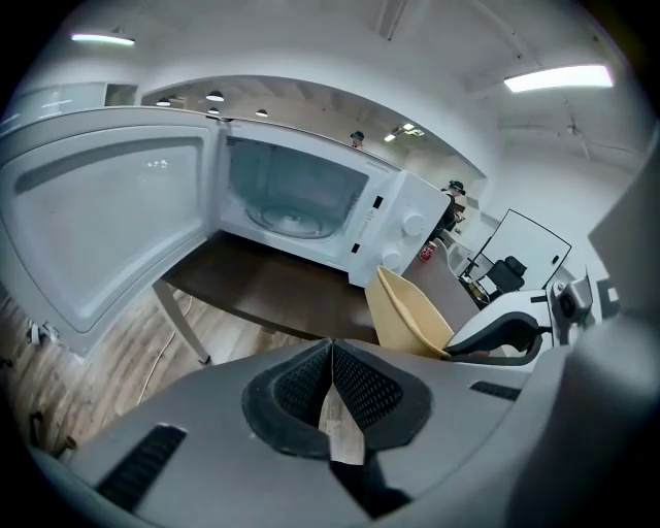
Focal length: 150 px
Tell me the distance between the camera and pixel (455,250). (Unit: cm)
256.0
Camera-to-pixel (446,177) range (cm)?
302.1
Depth-wise, pixel (233,353) or pixel (441,142): which comes first?
pixel (233,353)
Camera-to-pixel (384,350) range (cm)?
8.5
Give me the depth of pixel (216,283). (Unit: cm)
23.6
From where this photo was taken, how far away is pixel (279,202) (cm)?
47.9
How far would I have to move to get from pixel (441,142) to pixel (446,177) in a straight line (cm)?
134.3
how far is it pixel (279,202) to pixel (384,350)
(Unit: cm)
51.0
